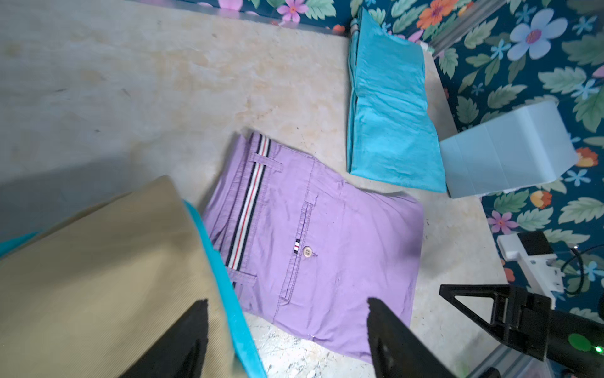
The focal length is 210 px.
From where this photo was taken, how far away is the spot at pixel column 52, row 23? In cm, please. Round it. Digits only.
26

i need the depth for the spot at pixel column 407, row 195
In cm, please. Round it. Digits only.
45

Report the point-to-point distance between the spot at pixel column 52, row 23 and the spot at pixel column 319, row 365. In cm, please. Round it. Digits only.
55

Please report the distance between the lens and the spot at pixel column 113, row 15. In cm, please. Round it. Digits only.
30

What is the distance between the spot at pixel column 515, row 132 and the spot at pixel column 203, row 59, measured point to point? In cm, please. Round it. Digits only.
57

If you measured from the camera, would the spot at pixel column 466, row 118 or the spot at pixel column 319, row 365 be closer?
spot at pixel column 319, row 365

